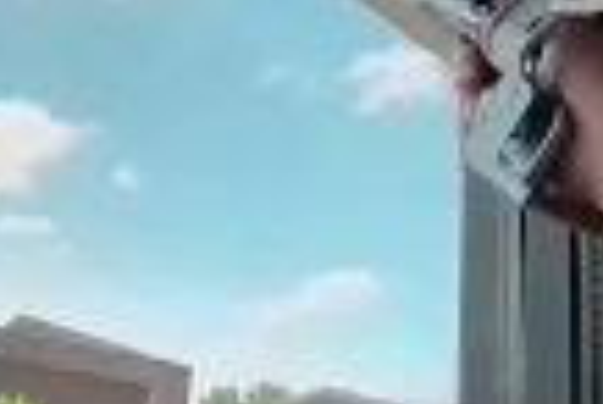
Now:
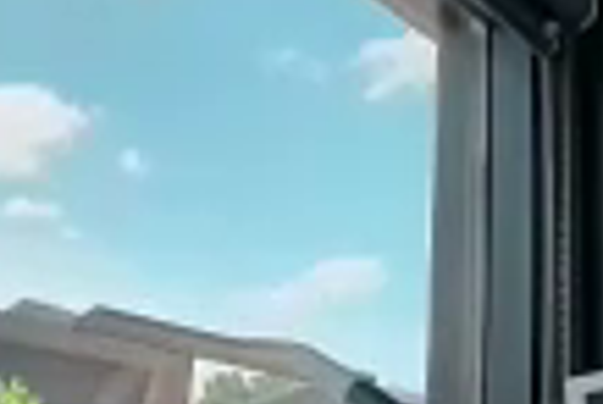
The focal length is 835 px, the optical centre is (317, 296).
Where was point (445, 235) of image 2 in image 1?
[479, 248]
